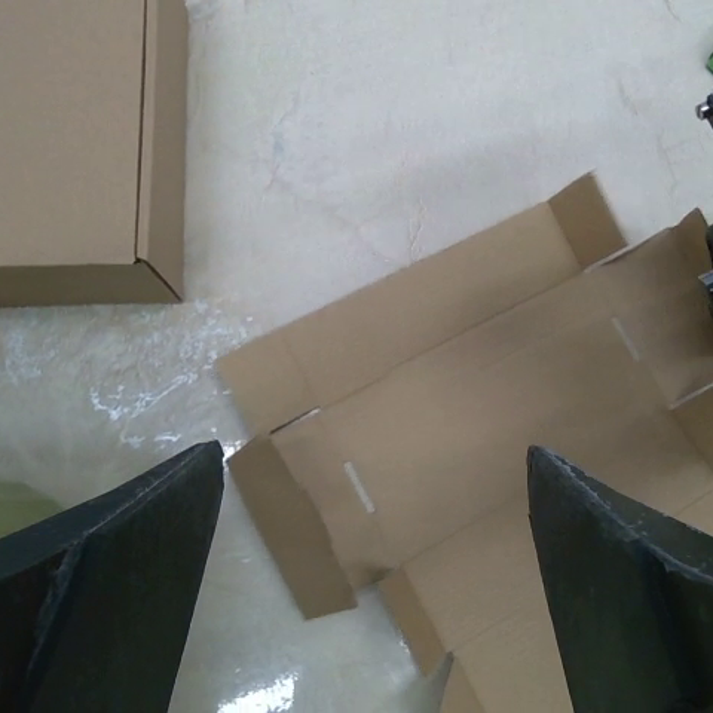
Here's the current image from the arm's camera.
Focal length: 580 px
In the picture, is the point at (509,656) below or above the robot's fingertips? below
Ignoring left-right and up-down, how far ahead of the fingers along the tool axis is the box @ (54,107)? about 18.0cm
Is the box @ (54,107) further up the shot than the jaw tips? yes
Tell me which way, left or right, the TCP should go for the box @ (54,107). left
